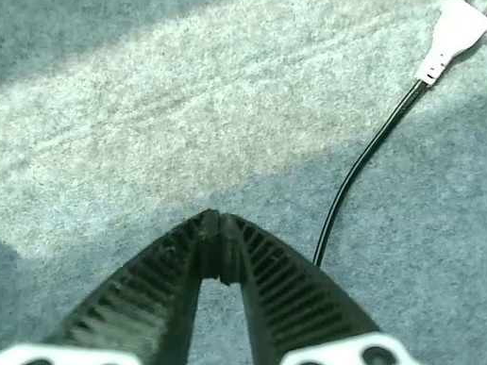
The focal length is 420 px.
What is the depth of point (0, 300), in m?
0.20
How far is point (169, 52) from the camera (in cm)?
20.4
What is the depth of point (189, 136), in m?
0.20
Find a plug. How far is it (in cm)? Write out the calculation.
Pixel: (462, 24)
Opposite edges: (441, 17), (469, 47)
Size in the image = sqrt((469 - 441)^2 + (47 - 17)^2) = 41 px
True size ≈ 2.0 cm
Distance = focal length * true size / size in the image = 420 * 2.0 / 41 = 20.5 cm
